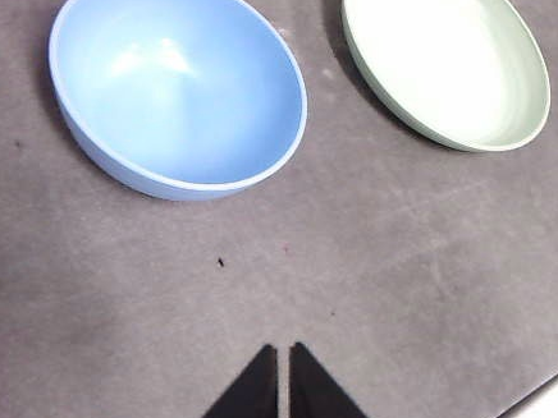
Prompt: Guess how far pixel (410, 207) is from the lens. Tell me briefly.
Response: The camera is separated from pixel (410, 207) by 41 centimetres.

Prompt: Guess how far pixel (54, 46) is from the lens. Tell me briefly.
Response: The camera is separated from pixel (54, 46) by 28 centimetres.

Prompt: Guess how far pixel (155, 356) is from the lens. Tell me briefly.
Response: The camera is separated from pixel (155, 356) by 29 centimetres.

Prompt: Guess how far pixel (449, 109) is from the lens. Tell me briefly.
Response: The camera is separated from pixel (449, 109) by 46 centimetres.

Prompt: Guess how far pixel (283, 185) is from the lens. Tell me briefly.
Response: The camera is separated from pixel (283, 185) by 37 centimetres.

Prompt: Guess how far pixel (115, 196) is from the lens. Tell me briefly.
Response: The camera is separated from pixel (115, 196) by 32 centimetres.

